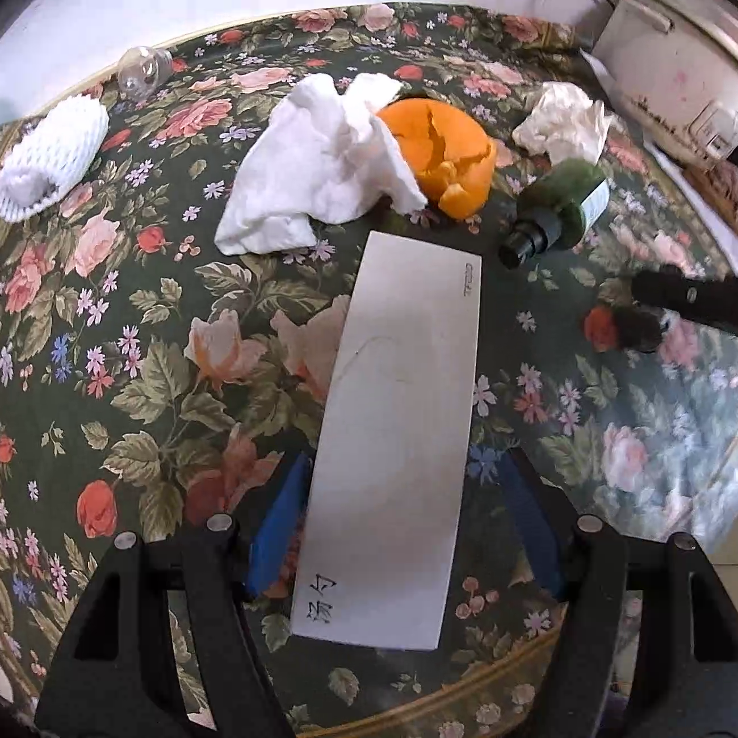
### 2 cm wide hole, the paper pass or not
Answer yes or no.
No.

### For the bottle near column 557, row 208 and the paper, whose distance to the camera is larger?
bottle

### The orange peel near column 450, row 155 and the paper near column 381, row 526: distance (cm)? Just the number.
14.4

